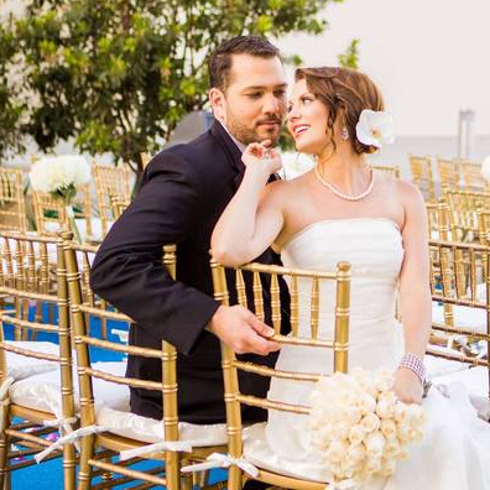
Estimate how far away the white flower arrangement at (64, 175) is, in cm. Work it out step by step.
Opposite edges: (28, 178), (91, 172)
Physical span: about 31.8 cm
Apparent span = sqrt((91 - 28)^2 + (178 - 172)^2) = 63 px
Focal length: about 1280 px
Depth = focal length * physical span / apparent span = 1280 * 31.8 / 63 = 646.1 cm
